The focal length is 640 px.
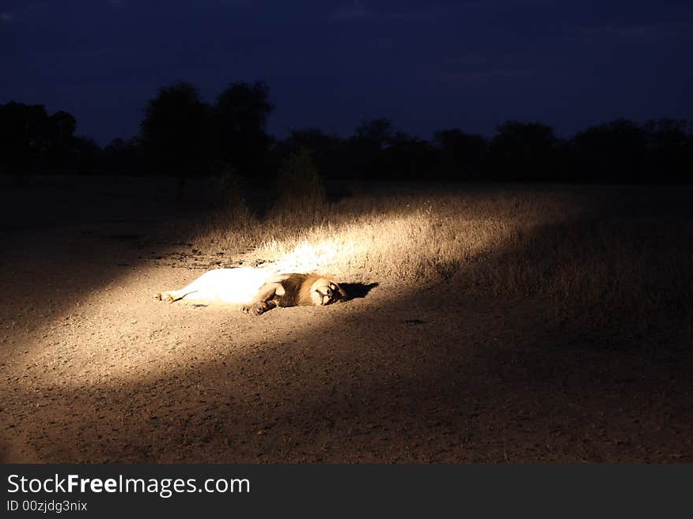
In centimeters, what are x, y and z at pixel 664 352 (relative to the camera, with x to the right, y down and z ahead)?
(290, 85, 588)

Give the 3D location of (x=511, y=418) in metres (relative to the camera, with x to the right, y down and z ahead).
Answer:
(1.14, 1.10, 4.47)

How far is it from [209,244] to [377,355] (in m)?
7.41

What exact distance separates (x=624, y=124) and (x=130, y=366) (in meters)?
46.7

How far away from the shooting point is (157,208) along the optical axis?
986 inches

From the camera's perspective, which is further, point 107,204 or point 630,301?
point 107,204

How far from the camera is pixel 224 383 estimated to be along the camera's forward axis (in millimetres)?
5227

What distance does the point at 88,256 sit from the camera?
10.7 m

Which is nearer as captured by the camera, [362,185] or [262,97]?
[262,97]

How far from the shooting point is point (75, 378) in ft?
17.9

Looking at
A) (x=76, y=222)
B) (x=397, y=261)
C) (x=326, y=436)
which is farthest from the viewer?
(x=76, y=222)

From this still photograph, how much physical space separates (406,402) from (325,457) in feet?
3.39

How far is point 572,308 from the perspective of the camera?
714cm

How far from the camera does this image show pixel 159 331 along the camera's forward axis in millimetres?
6684

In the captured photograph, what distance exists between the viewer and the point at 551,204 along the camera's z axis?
16328 millimetres

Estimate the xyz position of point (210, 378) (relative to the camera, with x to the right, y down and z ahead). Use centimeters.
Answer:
(-113, 99, 534)

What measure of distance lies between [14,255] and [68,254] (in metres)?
0.82

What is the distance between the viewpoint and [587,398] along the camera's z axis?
4820mm

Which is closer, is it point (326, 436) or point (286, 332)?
point (326, 436)

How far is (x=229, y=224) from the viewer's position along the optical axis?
47.1 feet

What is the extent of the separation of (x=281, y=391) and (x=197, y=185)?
97.7ft

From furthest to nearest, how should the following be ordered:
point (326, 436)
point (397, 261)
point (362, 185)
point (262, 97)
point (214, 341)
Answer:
point (362, 185) > point (262, 97) > point (397, 261) > point (214, 341) > point (326, 436)

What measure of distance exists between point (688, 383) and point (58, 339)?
229 inches
